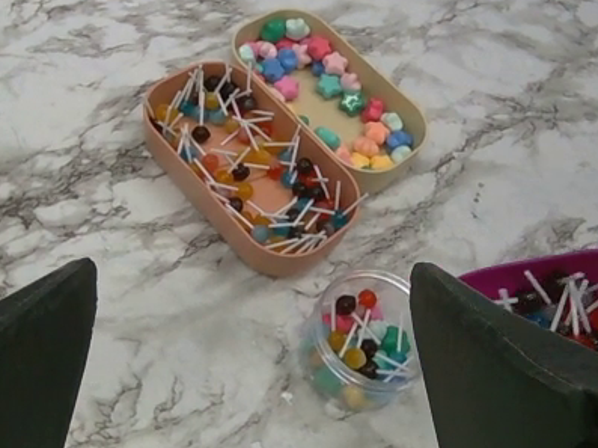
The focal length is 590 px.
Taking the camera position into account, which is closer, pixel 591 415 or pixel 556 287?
pixel 591 415

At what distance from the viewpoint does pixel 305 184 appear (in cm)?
47.8

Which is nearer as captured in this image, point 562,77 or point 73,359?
point 73,359

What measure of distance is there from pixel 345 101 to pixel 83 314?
42.7 centimetres

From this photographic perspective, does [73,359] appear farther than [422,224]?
No

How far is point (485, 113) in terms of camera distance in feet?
1.937

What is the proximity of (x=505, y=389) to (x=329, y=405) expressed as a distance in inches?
13.33

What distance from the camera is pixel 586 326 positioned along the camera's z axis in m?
0.310

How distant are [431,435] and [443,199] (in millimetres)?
202

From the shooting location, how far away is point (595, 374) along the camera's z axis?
0.080 meters

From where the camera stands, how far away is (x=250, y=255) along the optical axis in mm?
433

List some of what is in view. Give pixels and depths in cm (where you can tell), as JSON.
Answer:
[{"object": "candies", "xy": [327, 94], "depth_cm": 53.7}, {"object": "small clear jar", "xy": [363, 344]}]

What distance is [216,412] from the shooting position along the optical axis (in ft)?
1.297

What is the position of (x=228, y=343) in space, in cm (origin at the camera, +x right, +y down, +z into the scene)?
(-5.0, 8.4, 42.0)

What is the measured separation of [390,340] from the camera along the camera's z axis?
1.383 ft

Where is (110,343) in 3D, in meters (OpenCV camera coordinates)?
(-0.129, 0.081, 0.402)

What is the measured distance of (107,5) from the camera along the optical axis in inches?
21.90

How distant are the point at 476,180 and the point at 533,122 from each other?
0.111m
